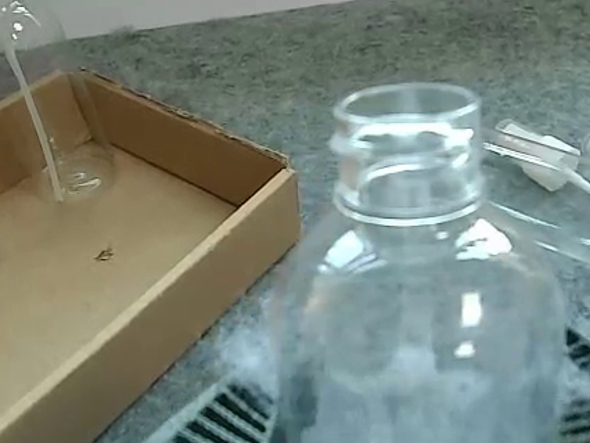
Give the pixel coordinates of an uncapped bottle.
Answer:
(409, 238)

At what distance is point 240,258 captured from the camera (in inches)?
9.78

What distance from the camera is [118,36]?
1.413 feet

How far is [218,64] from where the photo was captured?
397 mm

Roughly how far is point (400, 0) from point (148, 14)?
0.558ft

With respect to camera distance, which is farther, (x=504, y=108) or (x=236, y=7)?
(x=236, y=7)

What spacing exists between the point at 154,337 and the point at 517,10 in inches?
12.94

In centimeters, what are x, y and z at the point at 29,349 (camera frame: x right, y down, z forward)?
(-10.3, 5.0, 25.3)

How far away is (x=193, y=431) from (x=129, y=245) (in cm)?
19.8

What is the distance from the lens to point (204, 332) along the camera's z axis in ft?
0.829

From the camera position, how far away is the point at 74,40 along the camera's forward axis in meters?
0.431

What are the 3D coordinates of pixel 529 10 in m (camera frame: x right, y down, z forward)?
(0.156, -0.140, 0.413)

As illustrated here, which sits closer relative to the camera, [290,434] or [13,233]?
[290,434]

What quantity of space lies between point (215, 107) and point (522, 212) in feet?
0.597

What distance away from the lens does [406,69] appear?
0.378 m

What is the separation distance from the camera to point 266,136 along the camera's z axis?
0.343 m

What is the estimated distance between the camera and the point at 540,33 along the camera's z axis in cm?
39.3

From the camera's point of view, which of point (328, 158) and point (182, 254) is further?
point (328, 158)
